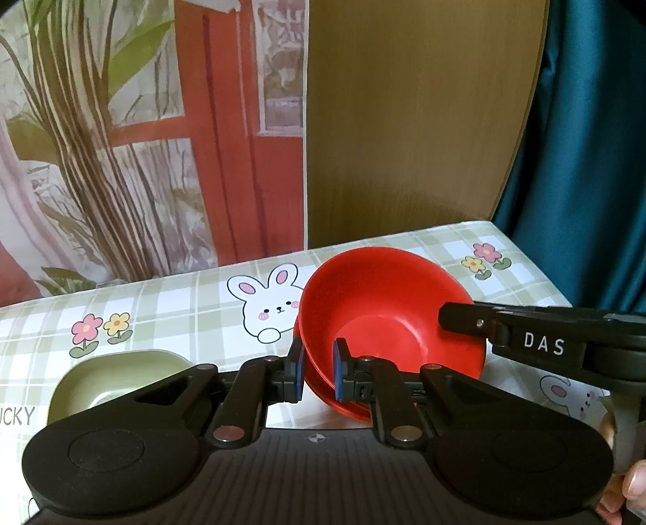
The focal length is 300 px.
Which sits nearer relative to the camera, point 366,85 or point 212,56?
point 212,56

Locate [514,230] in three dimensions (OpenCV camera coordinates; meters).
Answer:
(0.293, -0.056, 0.389)

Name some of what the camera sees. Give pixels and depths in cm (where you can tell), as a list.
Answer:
- green bowl [121, 378]: 17.6 cm
- teal curtain [586, 141]
- printed backdrop [141, 121]: 19.6 cm
- table [182, 299]: 26.3 cm

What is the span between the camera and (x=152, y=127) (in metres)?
0.20

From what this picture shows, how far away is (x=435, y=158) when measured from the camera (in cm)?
30.7

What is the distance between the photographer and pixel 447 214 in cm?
37.3

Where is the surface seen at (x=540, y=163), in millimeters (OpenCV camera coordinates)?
(296, -140, 309)

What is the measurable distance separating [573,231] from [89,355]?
571mm

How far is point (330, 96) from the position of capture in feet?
0.78

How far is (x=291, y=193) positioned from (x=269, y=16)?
0.17m

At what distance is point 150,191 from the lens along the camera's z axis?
24.5cm

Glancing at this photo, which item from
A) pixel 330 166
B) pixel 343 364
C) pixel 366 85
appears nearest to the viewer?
pixel 343 364

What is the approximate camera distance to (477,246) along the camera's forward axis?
342mm

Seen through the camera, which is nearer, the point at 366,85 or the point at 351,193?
the point at 366,85

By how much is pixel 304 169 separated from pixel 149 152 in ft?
0.47

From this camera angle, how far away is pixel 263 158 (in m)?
0.26

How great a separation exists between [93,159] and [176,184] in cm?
8.8

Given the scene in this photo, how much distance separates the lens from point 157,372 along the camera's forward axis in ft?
0.60
